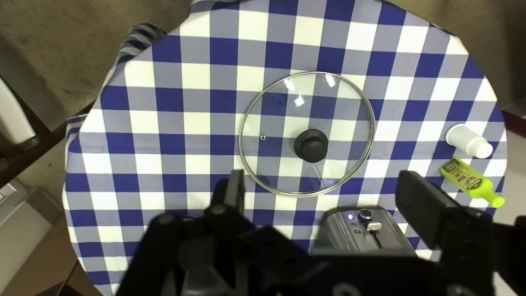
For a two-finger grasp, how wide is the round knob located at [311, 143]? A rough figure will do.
~2 inches
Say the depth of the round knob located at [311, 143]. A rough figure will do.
~20 inches
